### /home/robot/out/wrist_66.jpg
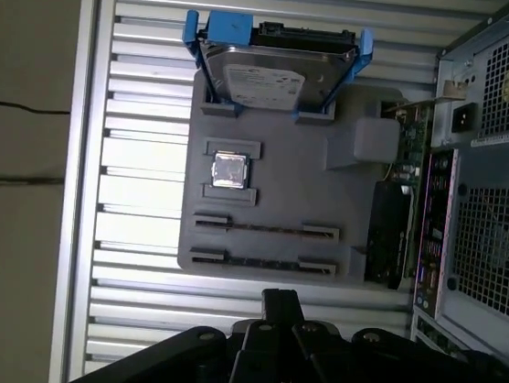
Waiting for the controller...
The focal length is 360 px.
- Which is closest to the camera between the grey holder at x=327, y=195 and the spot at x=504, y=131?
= spot at x=504, y=131
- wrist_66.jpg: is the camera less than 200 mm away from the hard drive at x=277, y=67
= No.
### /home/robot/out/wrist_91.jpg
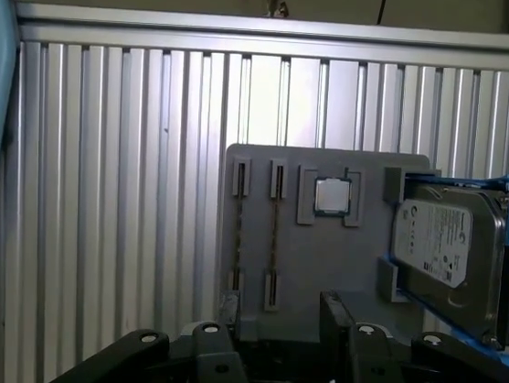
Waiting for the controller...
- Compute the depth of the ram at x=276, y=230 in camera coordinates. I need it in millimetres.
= 359
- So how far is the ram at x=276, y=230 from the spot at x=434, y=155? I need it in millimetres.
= 181
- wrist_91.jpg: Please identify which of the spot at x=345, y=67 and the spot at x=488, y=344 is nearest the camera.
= spot at x=488, y=344
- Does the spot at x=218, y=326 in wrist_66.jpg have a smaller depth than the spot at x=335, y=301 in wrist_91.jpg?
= No.
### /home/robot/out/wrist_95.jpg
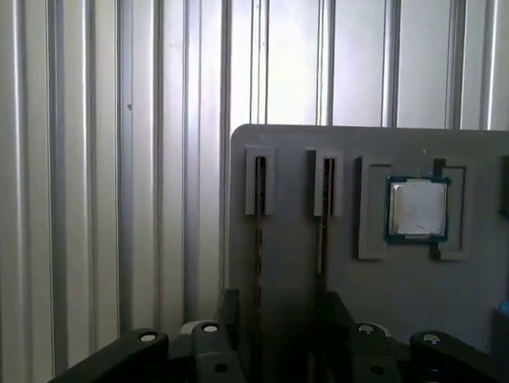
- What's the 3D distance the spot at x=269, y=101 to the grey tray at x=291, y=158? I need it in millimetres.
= 36
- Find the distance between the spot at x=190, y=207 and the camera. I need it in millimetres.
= 217
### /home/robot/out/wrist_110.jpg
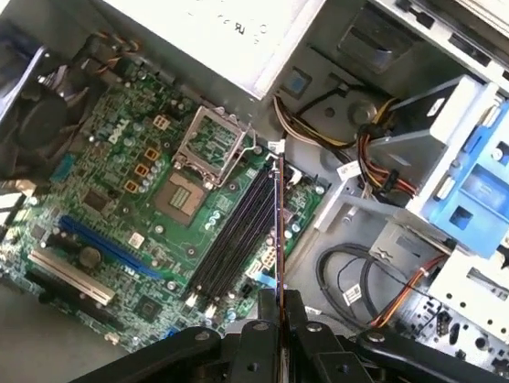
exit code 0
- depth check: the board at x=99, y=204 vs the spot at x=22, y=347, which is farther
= board at x=99, y=204
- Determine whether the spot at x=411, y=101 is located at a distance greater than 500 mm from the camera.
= No.
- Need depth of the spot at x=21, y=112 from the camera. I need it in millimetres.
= 220
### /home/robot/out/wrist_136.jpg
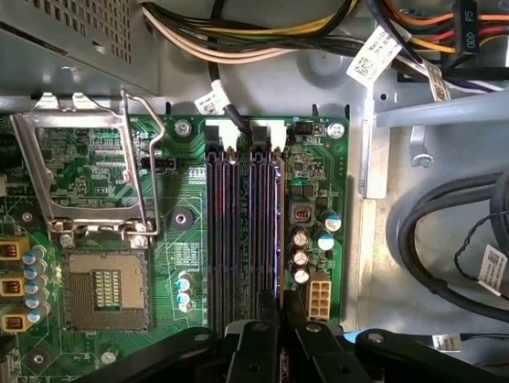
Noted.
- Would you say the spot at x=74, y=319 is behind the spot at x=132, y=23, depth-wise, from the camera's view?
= Yes.
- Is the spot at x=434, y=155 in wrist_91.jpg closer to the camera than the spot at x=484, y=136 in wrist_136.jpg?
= No.
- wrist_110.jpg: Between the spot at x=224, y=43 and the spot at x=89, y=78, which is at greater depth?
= spot at x=89, y=78
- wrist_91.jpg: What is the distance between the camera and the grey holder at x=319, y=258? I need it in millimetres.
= 365
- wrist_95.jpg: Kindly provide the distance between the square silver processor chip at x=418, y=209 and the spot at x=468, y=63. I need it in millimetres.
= 96
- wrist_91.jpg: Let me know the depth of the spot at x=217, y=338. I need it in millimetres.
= 106
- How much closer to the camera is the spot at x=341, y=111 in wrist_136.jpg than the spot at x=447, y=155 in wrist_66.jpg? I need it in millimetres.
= 154
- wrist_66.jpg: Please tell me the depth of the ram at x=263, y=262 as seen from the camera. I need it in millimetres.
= 368
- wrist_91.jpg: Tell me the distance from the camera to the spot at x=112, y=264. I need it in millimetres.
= 367
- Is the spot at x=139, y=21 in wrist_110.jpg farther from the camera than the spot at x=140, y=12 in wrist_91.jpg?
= No.
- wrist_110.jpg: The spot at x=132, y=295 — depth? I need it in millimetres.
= 355
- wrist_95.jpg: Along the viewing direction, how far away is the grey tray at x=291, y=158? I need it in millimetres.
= 206
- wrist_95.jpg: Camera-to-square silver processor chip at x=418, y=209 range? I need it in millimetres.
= 200
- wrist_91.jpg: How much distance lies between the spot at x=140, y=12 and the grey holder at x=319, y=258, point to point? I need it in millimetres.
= 298
